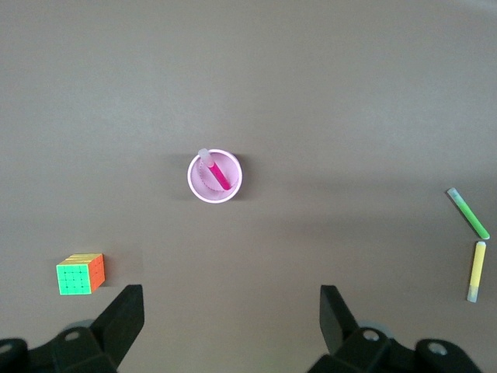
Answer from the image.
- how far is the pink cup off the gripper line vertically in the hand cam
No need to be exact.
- up by 0.03 metres
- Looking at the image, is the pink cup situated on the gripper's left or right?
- left
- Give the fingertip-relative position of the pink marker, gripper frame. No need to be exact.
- left by 0.06 metres, up by 0.08 metres, forward by 0.33 metres
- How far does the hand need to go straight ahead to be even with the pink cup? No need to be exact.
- 0.42 metres
